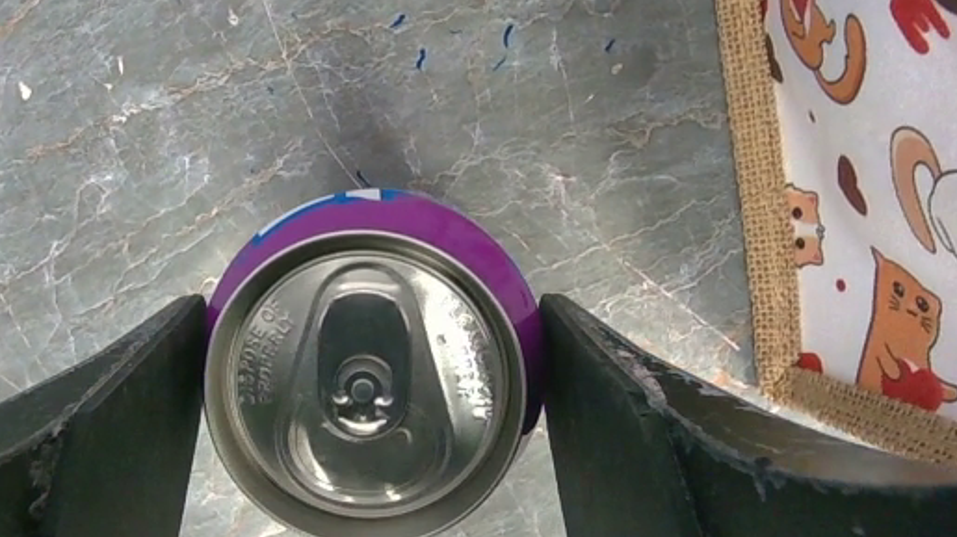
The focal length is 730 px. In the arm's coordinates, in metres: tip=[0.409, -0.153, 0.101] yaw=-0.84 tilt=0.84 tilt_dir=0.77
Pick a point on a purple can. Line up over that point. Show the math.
Purple can: pixel (374, 359)
Going straight down, the gripper lands at: (371, 311)
Gap right in the image ~ 0.002 m
Gap up in the image ~ -0.003 m
Image right, in the arm's axes = (cos(yaw), sin(yaw)) = (cos(-0.84), sin(-0.84)) = (0.667, -0.745)
Image up, in the arm's axes = (-sin(yaw), cos(yaw)) = (0.745, 0.667)
Move = gap right * image right + gap up * image up = 0.002 * (0.667, -0.745) + (-0.003) * (0.745, 0.667) = (-0.001, -0.003) m
Target = tip + move = (0.409, -0.153) + (-0.001, -0.003) = (0.408, -0.156) m
Distance to move = sqrt((-0.001)**2 + (-0.003)**2) = 0.003 m
Lined up to begin with (within 0.02 m)? 0.003 < 0.02, so yes
